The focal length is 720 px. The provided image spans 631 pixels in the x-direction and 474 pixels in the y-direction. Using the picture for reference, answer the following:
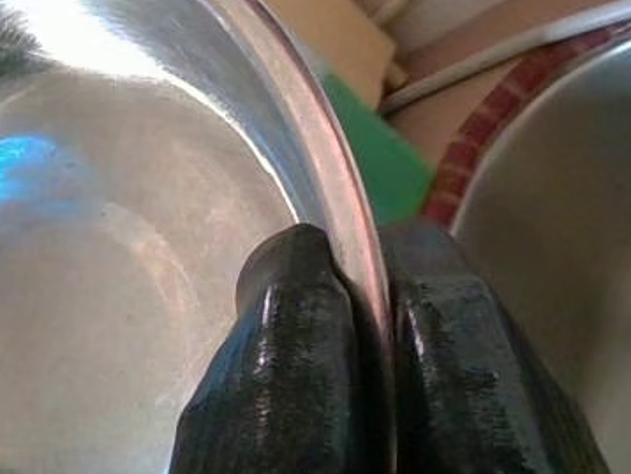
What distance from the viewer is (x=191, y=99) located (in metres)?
0.127

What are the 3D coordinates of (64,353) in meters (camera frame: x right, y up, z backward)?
(-0.053, -0.024, -0.147)

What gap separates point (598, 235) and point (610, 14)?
0.120 m

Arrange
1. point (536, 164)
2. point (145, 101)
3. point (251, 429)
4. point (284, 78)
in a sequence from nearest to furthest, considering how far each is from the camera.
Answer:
point (251, 429) < point (284, 78) < point (145, 101) < point (536, 164)

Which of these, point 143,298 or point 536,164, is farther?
point 536,164

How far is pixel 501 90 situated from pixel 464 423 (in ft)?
1.108

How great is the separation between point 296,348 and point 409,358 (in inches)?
0.44

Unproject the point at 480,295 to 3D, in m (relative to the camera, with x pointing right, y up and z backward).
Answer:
(0.016, -0.006, -0.071)

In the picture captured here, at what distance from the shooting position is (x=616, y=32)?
1.089 ft

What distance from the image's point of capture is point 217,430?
0.061 metres

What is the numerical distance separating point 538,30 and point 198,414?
343mm

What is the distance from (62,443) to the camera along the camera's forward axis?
0.471 feet

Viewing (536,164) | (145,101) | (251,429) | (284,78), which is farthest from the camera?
(536,164)

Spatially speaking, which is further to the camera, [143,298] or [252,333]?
[143,298]

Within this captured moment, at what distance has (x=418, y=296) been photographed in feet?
0.233

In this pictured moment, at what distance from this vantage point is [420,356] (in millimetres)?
67

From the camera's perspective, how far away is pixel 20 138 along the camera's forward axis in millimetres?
157

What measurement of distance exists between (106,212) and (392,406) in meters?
0.092

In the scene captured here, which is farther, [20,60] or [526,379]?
[20,60]

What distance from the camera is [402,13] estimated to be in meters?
0.474

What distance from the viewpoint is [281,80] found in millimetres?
83

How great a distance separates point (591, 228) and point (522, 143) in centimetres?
6.2

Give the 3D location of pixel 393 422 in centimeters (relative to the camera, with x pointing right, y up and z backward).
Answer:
(0.8, -1.8, -7.1)
